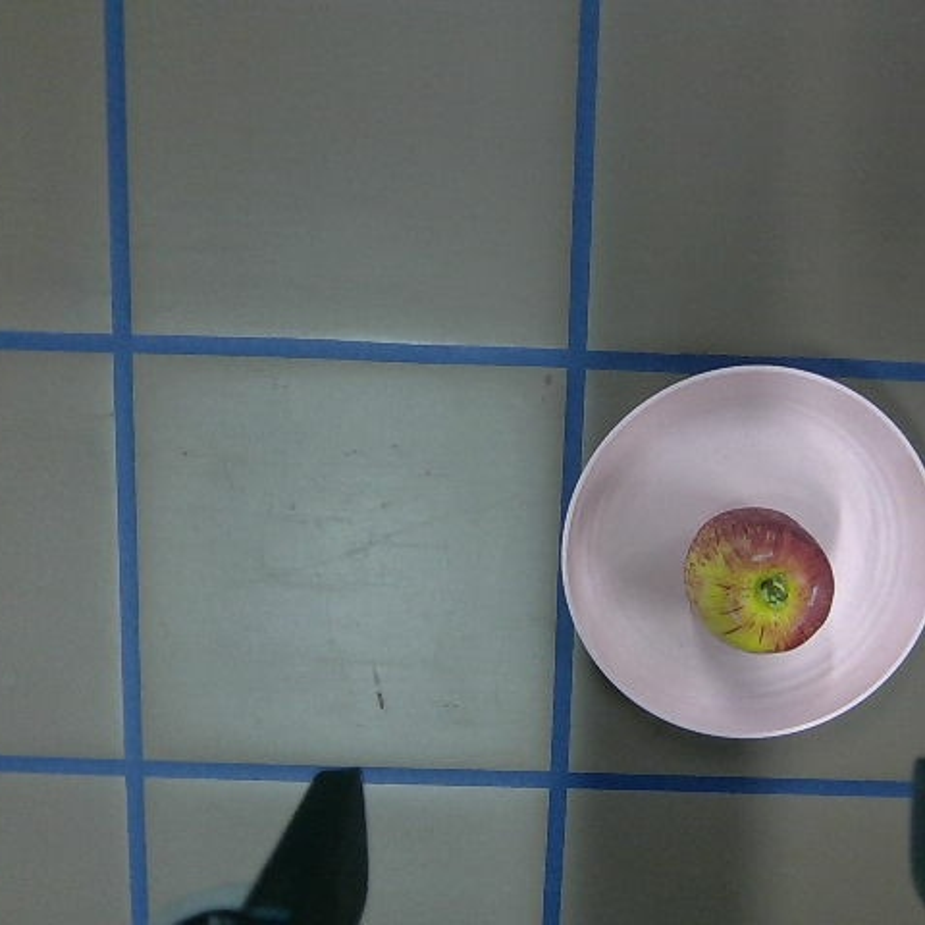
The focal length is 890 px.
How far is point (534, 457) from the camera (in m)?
0.486
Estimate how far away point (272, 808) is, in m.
0.513
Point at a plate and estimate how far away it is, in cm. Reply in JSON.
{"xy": [781, 438], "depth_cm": 48.1}
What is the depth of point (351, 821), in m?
0.138
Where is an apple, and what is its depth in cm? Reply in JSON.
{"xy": [760, 582], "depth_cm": 42.0}
